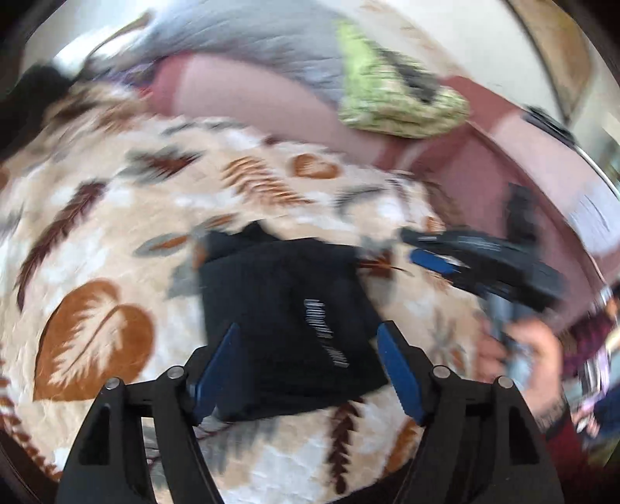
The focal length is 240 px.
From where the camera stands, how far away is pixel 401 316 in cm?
33.1

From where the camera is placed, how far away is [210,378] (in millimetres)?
74

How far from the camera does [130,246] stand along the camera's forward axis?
216mm

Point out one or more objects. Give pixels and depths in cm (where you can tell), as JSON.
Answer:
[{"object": "leaf-patterned blanket", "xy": [116, 240], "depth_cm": 21.0}, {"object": "pink pillow", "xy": [252, 97], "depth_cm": 48.8}, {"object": "grey cushion", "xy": [263, 35]}, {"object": "green patterned cloth", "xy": [395, 101], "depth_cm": 47.2}, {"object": "black pants", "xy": [286, 310], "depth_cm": 20.9}]

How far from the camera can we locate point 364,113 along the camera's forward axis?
1.695 feet

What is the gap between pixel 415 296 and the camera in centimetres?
36.7

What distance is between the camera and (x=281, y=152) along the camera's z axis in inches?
19.58

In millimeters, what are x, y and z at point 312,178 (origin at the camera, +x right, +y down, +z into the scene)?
(8, -167, 471)

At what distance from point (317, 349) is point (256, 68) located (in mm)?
633

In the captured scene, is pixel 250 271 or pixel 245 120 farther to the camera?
pixel 245 120

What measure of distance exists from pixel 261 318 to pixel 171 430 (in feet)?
0.48

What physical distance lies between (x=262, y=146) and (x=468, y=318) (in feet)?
1.87

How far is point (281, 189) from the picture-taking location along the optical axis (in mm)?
395

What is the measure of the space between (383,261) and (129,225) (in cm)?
38.9

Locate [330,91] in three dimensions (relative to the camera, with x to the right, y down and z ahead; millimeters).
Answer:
(58, -442, 509)

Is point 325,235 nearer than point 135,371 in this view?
No

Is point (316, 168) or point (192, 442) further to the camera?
point (316, 168)

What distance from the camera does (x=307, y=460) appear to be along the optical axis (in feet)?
0.53
